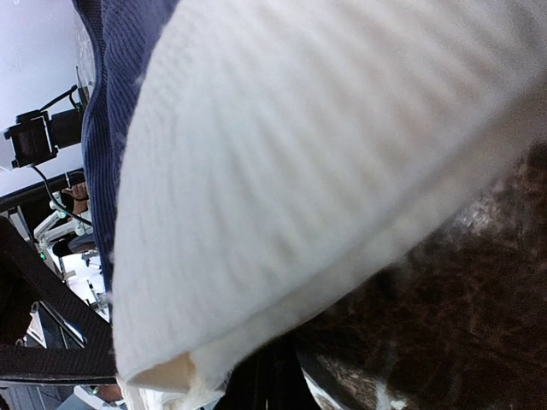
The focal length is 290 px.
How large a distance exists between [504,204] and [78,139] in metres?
0.537

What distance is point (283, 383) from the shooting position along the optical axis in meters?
0.069

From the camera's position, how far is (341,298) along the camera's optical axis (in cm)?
6.2

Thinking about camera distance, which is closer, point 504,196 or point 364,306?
point 504,196

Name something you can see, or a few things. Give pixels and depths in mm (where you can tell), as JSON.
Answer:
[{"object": "navy cloth", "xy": [115, 77], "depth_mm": 122}, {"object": "waistband", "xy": [299, 171]}]

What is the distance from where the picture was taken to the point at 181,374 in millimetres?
74

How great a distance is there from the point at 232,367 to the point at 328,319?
0.105 feet

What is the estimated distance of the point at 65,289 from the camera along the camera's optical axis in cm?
8.8

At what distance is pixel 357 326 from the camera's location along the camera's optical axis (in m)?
0.060

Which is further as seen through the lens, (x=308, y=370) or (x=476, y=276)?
(x=308, y=370)

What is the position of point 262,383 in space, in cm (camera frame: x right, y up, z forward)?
(-0.1, -4.8, 6.9)

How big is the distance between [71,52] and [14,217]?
0.409 m

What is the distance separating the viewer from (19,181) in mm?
510

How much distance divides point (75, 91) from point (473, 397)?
624mm

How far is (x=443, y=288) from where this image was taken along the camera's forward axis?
4.0cm

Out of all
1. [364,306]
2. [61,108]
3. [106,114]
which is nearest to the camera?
[364,306]

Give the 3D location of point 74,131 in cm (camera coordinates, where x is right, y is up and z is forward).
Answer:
(-32.1, 12.4, 41.0)

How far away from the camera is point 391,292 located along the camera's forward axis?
5.0 centimetres
